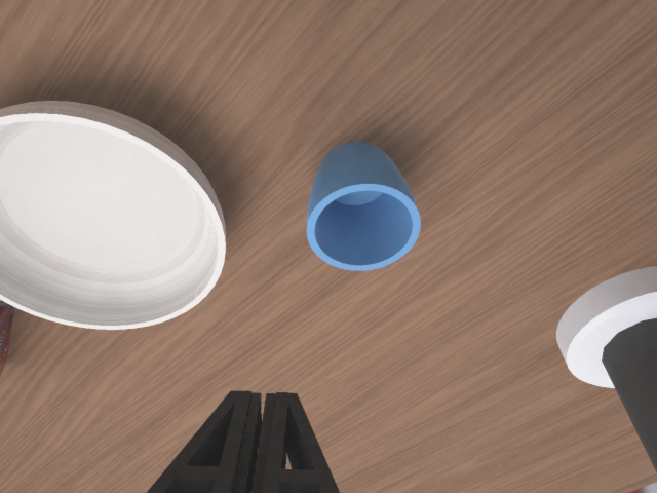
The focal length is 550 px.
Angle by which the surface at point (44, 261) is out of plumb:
51°
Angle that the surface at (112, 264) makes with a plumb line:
89°
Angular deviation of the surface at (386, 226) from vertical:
8°
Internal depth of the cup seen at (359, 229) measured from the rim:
3 centimetres
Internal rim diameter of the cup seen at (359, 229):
4 centimetres
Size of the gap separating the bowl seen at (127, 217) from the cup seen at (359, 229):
3 centimetres
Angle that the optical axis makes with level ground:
48°
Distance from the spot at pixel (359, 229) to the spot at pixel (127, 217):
11 centimetres
